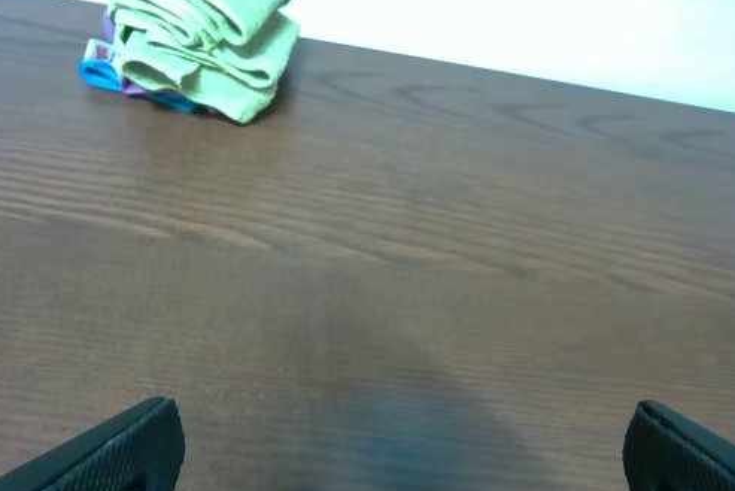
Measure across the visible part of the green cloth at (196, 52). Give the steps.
Physical size ≈ 13.1 cm
Endpoints: (117, 52), (289, 52)
Size in the image = 289 - 117 = 172 px
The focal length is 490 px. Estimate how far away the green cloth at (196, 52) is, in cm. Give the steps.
Distance = focal length · physical size / size in the image = 490 · 13.1 / 172 = 37.3 cm
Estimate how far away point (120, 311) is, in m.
0.260
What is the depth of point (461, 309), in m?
0.305
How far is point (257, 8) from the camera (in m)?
0.380
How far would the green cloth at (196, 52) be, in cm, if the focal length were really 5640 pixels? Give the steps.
Distance = focal length · physical size / size in the image = 5640 · 13.1 / 172 = 429.6 cm
